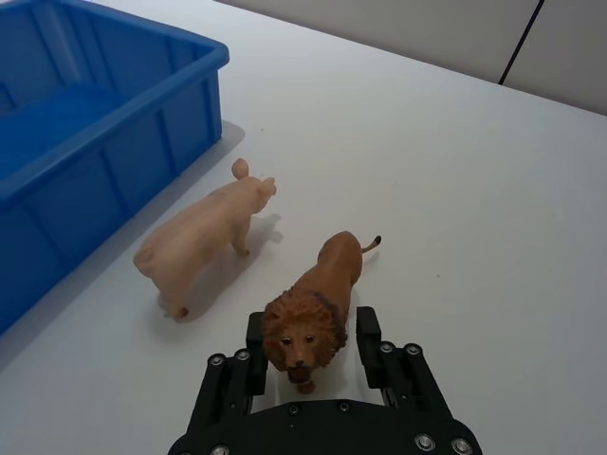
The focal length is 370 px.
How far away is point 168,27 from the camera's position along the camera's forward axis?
270 millimetres

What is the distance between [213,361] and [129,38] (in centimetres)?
25.7

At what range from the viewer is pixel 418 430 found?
10.0 cm

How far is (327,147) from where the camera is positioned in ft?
1.02

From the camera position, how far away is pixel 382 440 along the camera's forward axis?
0.10 m

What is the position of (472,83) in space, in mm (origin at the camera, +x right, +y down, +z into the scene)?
(187, -162, 414)

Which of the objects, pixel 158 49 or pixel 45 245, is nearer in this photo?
pixel 45 245

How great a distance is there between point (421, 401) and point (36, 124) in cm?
33.0

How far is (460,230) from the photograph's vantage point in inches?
10.51

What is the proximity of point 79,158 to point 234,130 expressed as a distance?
0.15 meters

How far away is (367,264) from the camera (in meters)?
0.24

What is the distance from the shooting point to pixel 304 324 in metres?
0.15

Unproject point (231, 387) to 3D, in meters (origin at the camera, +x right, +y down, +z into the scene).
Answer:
(-0.026, 0.056, 0.130)

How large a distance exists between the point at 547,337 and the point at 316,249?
0.479ft

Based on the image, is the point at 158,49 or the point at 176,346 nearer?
the point at 176,346

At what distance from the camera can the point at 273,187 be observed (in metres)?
0.22

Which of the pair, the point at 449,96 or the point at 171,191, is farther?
the point at 449,96

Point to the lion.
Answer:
(323,285)
